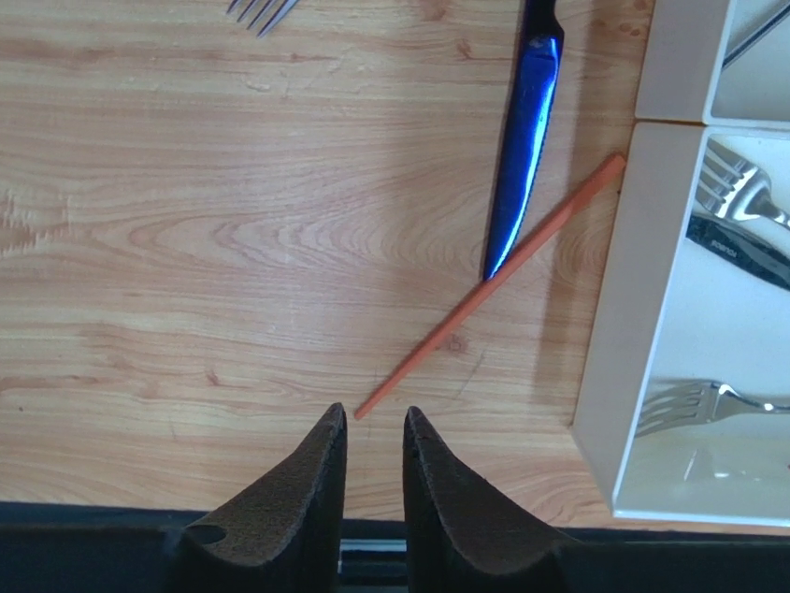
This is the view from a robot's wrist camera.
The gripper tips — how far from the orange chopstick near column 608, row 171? 20.2 centimetres
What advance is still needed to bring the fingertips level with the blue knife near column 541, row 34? 19.5 centimetres
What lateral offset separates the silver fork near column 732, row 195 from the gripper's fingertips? right: 16.8 centimetres
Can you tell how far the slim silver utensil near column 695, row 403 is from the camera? 33.0 centimetres
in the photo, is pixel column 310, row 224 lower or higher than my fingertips higher
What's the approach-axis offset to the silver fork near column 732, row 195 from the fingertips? 15.7 centimetres
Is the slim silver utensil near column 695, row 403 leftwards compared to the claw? no
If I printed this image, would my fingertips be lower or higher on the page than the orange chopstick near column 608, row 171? lower
